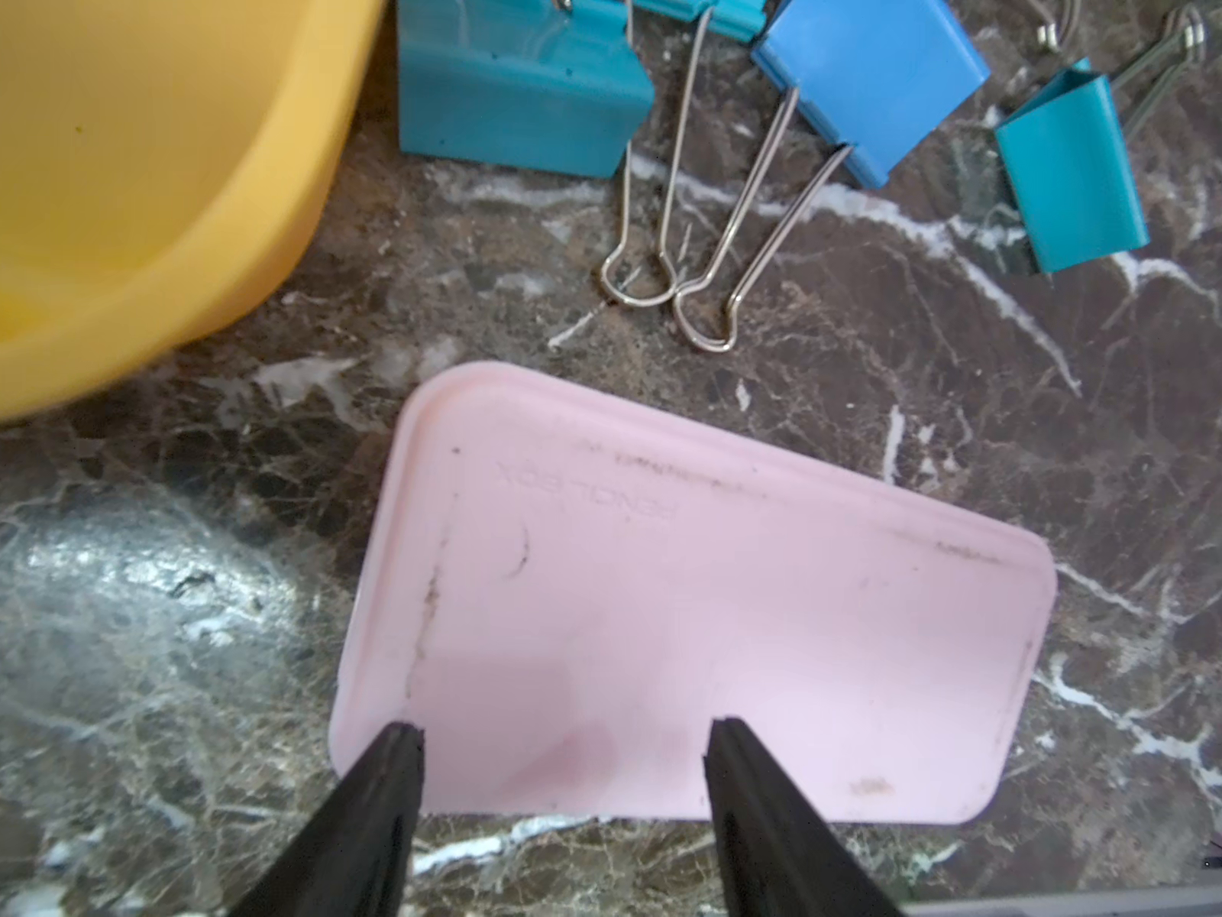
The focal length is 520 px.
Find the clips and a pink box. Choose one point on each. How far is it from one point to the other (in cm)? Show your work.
Clips: pixel (519, 112), depth ≈ 10.5 cm
Pink box: pixel (703, 620), depth ≈ 11.9 cm
Gap in the image plane ≈ 10.9 cm
Depth gap = 11.9 - 10.5 = 1.4 cm
Total distance = √(gap in the image plane² + depth gap²) = √(10.9² + 1.4²) = 11.0 cm
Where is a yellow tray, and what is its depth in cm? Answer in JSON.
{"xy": [69, 372], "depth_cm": 4.9}
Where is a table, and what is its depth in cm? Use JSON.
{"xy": [69, 594], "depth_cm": 10.8}
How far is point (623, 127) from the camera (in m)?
0.11
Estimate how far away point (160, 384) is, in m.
0.11
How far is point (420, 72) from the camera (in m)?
0.09
